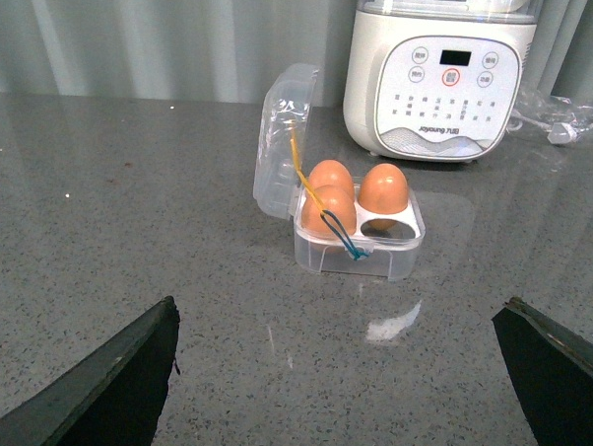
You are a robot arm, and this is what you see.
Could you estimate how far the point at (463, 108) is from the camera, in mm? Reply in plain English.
Seen from the camera, the point at (463, 108) lies at a depth of 435 mm.
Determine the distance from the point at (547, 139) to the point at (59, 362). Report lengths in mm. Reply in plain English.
The distance of the point at (547, 139) from the point at (59, 362) is about 691 mm.
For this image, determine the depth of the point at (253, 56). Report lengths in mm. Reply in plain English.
The z-distance from the camera to the point at (253, 56) is 694 mm.
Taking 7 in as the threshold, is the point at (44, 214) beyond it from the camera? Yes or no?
yes
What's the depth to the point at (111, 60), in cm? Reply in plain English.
The distance between the lens and the point at (111, 60) is 70.3 cm.
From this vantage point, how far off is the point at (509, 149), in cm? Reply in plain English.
The camera is separated from the point at (509, 149) by 57.2 cm.
